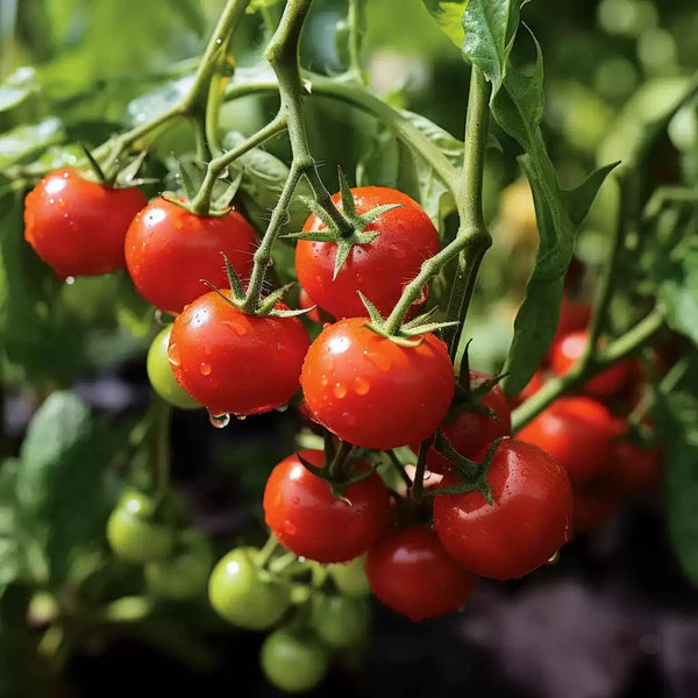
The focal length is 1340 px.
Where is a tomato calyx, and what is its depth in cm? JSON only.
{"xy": [350, 228], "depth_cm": 30.0}
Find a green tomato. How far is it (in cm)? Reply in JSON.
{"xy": [247, 591], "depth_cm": 38.6}
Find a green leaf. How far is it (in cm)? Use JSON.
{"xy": [63, 481], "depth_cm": 46.5}
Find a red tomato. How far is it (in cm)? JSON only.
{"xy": [376, 385], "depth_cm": 28.6}
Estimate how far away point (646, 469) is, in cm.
46.3
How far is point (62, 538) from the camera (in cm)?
47.3
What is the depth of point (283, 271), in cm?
36.1
